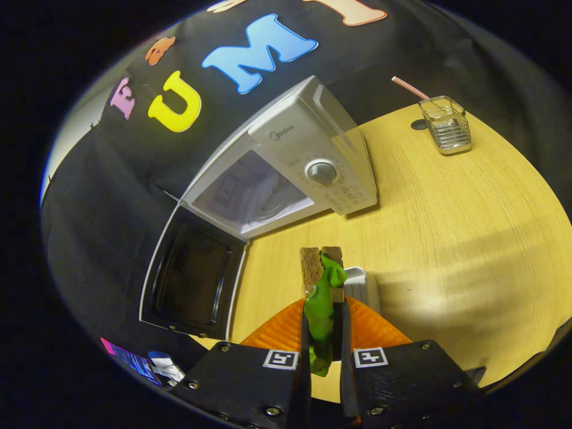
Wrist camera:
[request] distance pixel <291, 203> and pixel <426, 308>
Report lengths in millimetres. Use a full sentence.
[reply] Going straight from pixel <291, 203> to pixel <426, 308> covers 361 millimetres.
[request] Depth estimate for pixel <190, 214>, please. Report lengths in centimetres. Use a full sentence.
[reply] In camera coordinates, pixel <190, 214> has a depth of 45.3 centimetres.
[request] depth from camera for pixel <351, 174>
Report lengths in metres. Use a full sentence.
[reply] Pixel <351, 174> appears at a camera distance of 0.266 metres.
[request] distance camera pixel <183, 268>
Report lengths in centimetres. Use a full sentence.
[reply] Pixel <183, 268> sits 40.0 centimetres from the camera.
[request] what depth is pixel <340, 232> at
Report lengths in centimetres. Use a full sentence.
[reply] The camera is separated from pixel <340, 232> by 36.3 centimetres.
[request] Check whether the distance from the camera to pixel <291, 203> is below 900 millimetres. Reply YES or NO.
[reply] YES
